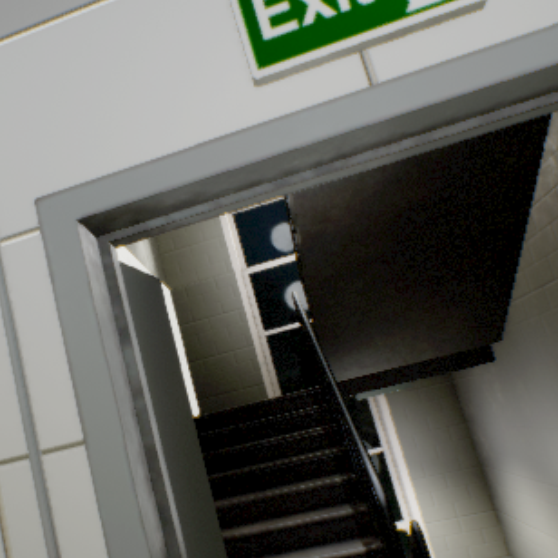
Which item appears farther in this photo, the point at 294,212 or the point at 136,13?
the point at 294,212

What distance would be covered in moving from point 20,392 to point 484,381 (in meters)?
5.64

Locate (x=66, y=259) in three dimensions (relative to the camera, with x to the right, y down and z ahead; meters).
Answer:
(-0.48, -0.04, 1.23)

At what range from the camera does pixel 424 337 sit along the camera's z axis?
5202 millimetres

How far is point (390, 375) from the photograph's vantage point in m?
5.71

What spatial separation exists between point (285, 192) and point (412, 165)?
257cm

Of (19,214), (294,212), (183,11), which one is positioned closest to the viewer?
(19,214)

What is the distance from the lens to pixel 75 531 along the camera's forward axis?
3.66 feet

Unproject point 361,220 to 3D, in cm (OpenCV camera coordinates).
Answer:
(49, -36, 407)

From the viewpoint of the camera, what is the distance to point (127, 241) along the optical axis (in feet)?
4.66

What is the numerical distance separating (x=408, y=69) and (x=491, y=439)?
5801 mm

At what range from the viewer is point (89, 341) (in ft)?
3.91

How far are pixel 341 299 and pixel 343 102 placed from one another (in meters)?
3.37

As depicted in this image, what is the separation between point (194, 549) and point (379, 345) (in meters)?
3.83

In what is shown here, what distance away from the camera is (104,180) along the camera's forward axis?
1273 millimetres

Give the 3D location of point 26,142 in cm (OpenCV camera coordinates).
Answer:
(-60, -32, 132)

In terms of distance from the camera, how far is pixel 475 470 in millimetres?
7035

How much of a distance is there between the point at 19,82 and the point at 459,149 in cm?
300

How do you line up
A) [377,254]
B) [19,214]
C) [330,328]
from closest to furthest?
[19,214] → [377,254] → [330,328]

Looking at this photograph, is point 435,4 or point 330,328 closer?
point 435,4

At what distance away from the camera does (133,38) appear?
1.37 m

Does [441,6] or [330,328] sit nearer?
[441,6]

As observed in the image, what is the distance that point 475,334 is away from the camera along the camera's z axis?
5319mm
